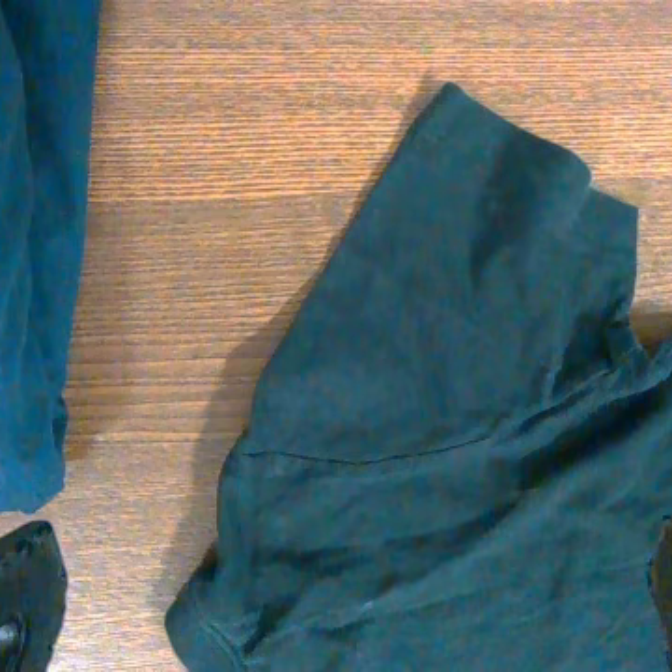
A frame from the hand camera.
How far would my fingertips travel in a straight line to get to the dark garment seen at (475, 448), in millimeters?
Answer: Roughly 181 millimeters.
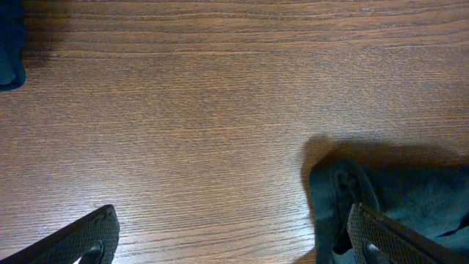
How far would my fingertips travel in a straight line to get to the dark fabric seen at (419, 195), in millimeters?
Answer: Roughly 178 millimeters.
